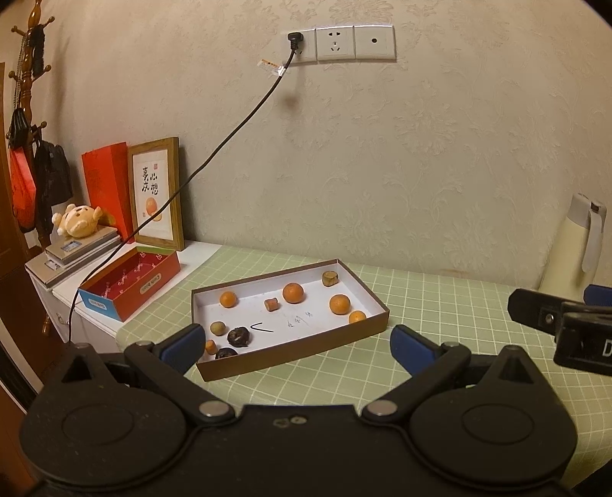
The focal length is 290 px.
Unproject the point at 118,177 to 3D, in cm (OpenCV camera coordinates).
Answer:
(-60.0, -26.8, 77.8)

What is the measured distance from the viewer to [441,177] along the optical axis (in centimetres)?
53.1

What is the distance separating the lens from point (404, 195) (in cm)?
58.2

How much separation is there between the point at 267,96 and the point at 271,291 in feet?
1.32

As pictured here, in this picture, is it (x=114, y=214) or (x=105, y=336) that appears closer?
(x=105, y=336)

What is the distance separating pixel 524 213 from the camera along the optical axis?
18.88 inches

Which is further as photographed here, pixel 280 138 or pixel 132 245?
pixel 132 245

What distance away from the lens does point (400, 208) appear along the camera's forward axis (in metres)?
0.60

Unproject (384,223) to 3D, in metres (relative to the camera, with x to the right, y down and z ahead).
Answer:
(0.193, -0.081, 0.626)

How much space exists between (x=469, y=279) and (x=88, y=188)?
1.27 metres

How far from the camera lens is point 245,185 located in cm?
71.8

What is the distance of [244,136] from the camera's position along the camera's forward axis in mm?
655

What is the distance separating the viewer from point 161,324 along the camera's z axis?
502 mm

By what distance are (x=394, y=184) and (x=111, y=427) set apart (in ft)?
2.04

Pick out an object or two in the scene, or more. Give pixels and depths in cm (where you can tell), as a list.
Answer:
- green-checked desk (440, 306): 51.0 cm
- red box (130, 283)
- shallow brown box (291, 352): 41.1 cm

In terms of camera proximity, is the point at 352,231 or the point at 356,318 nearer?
the point at 356,318

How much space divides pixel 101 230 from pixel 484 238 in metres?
1.17

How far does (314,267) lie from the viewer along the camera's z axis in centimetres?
60.3
